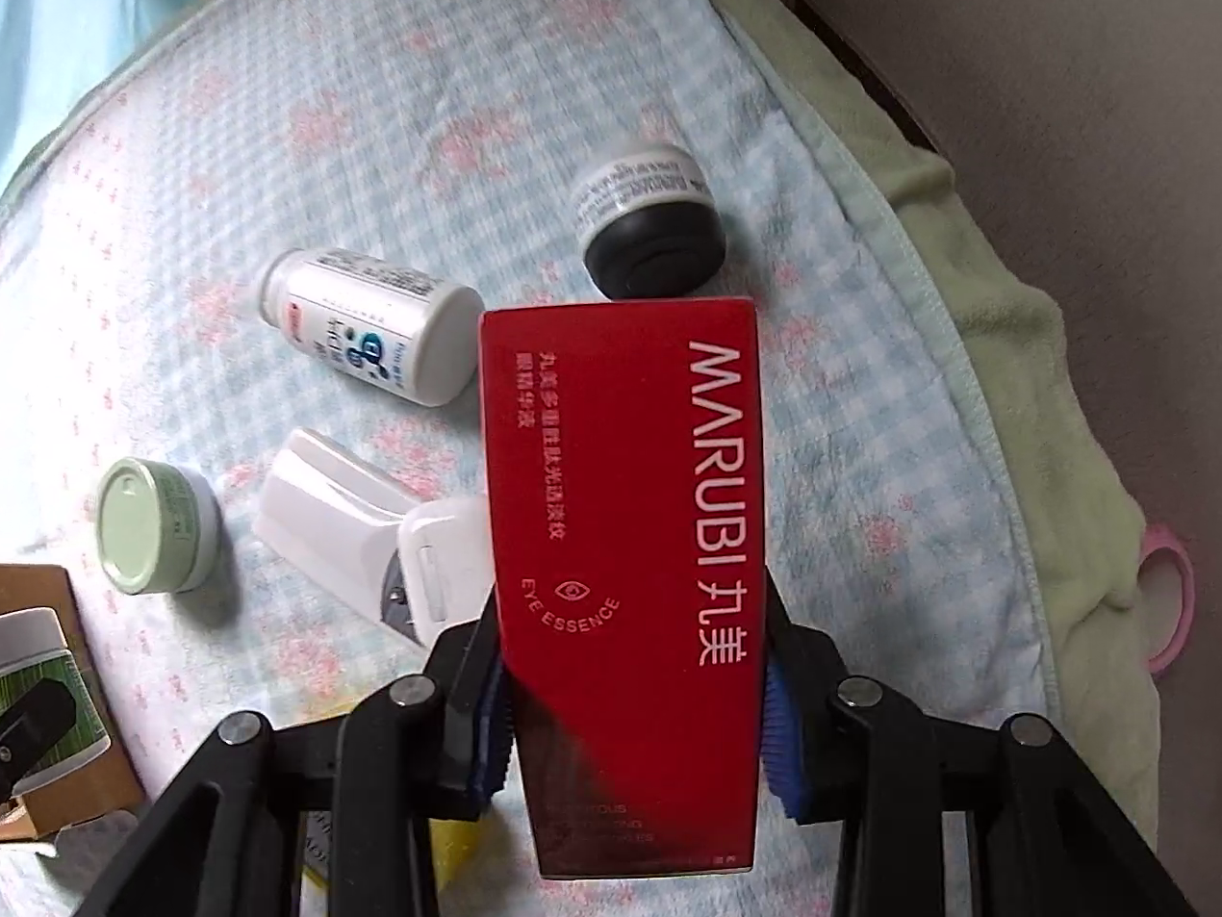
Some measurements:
Side to side, the width of the red MARUBI box is about 4 cm.
Measured from the camera, the farther of the red MARUBI box and the white pill bottle is the white pill bottle.
